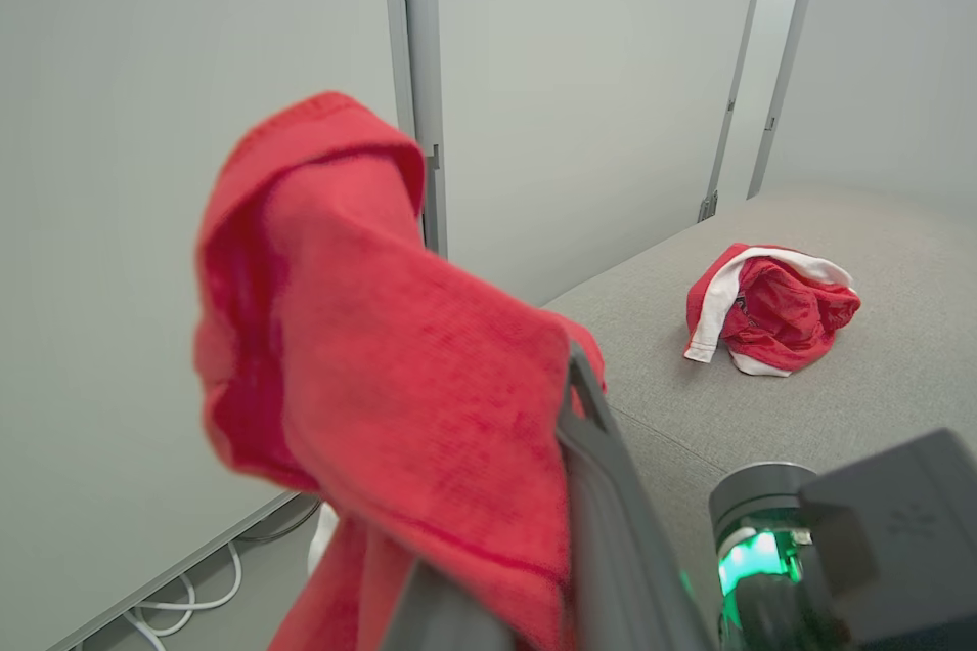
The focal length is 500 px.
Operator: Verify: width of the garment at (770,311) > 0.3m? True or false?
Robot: False
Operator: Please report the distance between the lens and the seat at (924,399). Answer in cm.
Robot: 47.1
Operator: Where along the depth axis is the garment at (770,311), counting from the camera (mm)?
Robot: 488
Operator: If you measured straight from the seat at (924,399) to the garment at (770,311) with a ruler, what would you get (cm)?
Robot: 16.7
